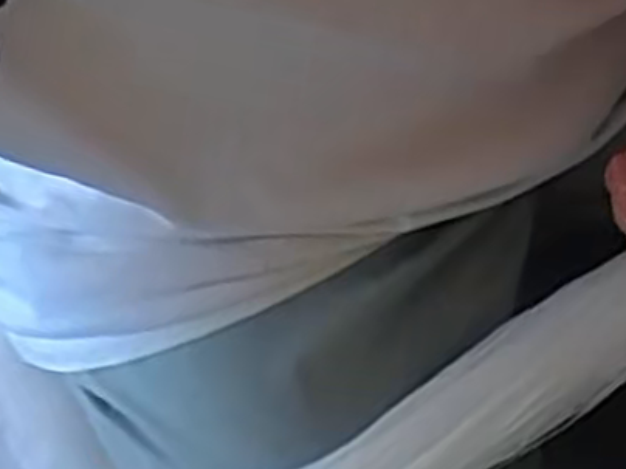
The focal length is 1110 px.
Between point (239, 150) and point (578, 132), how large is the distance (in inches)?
6.30

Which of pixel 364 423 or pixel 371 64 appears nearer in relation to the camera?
pixel 371 64

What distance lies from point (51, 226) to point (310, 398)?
0.485 ft

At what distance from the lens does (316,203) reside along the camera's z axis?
1.562 ft

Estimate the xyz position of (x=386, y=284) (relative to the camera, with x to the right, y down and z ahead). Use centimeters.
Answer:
(3.4, 2.3, 50.8)

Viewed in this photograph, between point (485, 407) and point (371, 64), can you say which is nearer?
point (371, 64)

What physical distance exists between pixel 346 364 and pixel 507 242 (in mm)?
109

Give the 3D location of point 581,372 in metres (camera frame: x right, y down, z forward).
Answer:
(0.123, 0.063, 0.496)

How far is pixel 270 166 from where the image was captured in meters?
0.45

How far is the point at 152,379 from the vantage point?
520mm

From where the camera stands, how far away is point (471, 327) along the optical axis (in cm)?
53.1

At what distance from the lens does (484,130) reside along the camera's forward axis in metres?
0.48

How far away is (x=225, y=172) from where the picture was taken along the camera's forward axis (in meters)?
0.44

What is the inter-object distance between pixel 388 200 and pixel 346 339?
0.219 ft

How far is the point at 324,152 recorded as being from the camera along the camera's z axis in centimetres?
45.3

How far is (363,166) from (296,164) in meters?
0.03

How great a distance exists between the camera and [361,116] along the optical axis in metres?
0.45

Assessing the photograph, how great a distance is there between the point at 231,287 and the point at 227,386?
0.145 feet

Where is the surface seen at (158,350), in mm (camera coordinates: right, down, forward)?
(-69, 53, 518)

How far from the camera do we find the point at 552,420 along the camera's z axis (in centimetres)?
49.1

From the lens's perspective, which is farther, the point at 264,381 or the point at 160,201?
the point at 264,381
